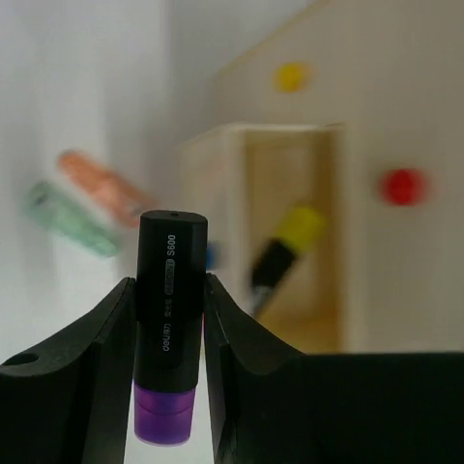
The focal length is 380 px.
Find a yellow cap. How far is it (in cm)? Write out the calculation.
Position in the image: (302, 227)
Endpoints: (287, 246), (315, 211)
Apparent size = √((315 - 287)² + (246 - 211)²) = 45 px
True size ≈ 3.5 cm
Depth = focal length · true size / apparent size = 380 · 3.5 / 45 = 29.6 cm
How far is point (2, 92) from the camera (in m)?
0.289
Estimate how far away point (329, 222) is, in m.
0.298
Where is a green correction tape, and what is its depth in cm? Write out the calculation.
Position in the image: (52, 208)
Endpoints: (30, 193), (115, 254)
Apparent size = √((115 - 30)² + (254 - 193)²) = 105 px
True size ≈ 8.3 cm
Depth = focal length · true size / apparent size = 380 · 8.3 / 105 = 30.0 cm
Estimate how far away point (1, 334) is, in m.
0.302
